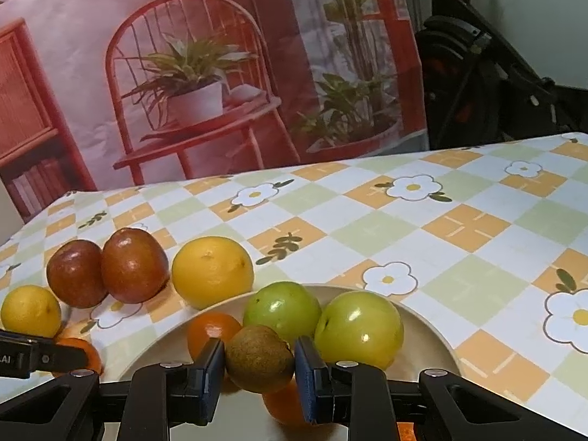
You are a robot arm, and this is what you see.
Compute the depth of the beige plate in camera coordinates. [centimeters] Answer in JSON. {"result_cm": 20.4}
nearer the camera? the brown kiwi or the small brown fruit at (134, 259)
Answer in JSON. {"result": "brown kiwi"}
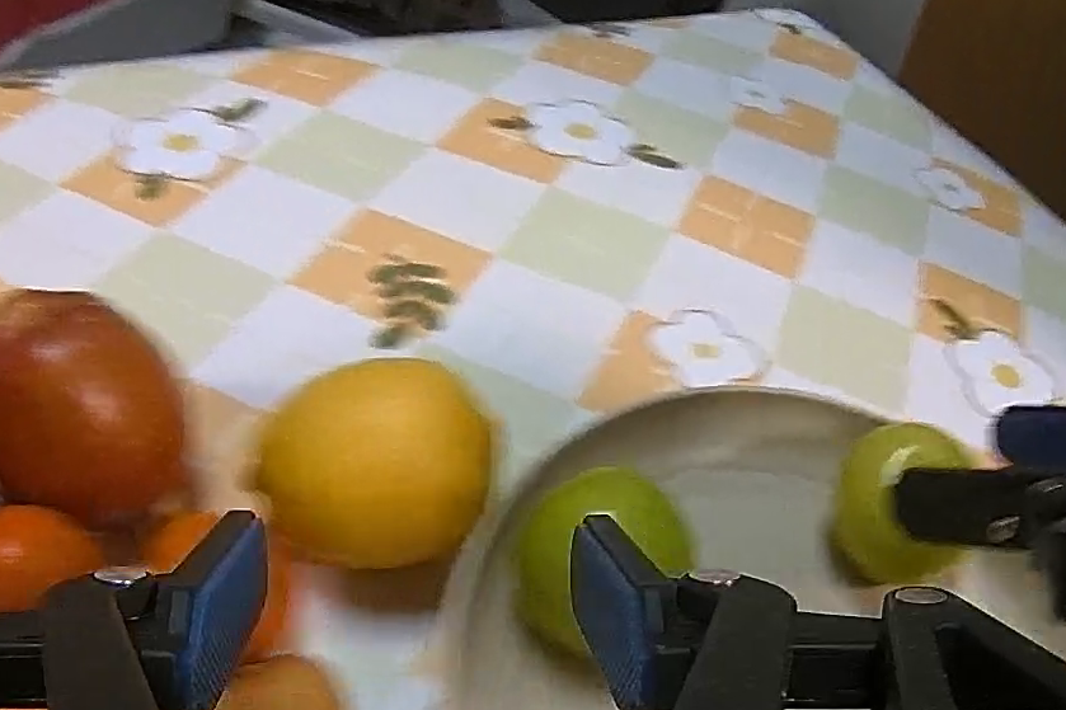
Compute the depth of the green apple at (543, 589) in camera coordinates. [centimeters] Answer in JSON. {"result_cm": 22.2}
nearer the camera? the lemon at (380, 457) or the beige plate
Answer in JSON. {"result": "lemon"}
